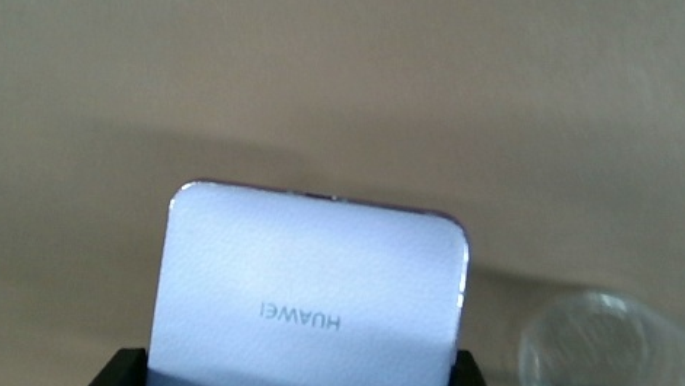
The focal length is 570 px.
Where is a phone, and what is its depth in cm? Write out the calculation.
Location: (306, 324)
Endpoints: (151, 343), (447, 384)
Size in the image = sqrt((447 - 151)^2 + (384 - 343)^2) = 299 px
Actual size: about 7.3 cm
Depth = focal length * actual size / size in the image = 570 * 7.3 / 299 = 13.9 cm
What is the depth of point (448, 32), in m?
0.202
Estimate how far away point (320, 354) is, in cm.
13.6
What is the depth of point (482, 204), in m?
0.217
